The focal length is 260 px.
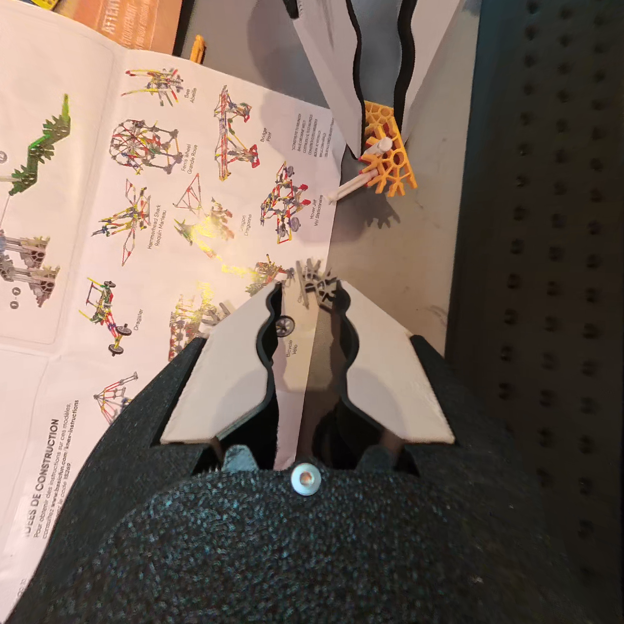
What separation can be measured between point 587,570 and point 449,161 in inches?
9.86

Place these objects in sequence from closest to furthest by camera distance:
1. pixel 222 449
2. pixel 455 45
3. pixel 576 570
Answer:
pixel 222 449, pixel 576 570, pixel 455 45

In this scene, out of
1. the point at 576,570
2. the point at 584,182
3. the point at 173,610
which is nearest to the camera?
the point at 173,610

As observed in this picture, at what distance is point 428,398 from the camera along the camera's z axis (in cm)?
7.2

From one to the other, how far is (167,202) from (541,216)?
0.23m

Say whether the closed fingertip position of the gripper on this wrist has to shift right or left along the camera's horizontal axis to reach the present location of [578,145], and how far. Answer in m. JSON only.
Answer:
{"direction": "right", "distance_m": 0.171}

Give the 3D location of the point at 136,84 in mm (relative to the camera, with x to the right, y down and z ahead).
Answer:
(-106, -138, 159)

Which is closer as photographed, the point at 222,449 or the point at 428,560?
the point at 428,560

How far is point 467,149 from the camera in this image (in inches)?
7.30

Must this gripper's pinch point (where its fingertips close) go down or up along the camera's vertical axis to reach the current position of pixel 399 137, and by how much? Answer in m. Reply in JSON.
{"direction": "up", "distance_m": 0.077}

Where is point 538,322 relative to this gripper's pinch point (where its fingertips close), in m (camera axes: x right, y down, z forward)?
(0.133, 0.021, 0.002)

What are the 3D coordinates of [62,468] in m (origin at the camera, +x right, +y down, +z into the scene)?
(-0.137, 0.086, 0.144)

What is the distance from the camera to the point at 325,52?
4.48 inches

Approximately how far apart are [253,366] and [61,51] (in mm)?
218

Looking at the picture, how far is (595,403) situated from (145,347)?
0.26 m

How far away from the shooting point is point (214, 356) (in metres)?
0.09

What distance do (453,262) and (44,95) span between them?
10.44 inches

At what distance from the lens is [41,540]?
140 mm

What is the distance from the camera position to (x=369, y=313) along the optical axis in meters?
0.11

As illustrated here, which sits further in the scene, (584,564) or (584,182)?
(584,182)

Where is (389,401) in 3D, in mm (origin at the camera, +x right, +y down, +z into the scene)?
(21, 24, 71)

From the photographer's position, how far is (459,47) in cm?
19.5

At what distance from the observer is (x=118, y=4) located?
0.534 ft

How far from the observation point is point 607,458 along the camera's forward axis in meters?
0.14

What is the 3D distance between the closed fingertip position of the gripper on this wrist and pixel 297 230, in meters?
0.04

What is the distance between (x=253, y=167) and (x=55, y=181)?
0.11m
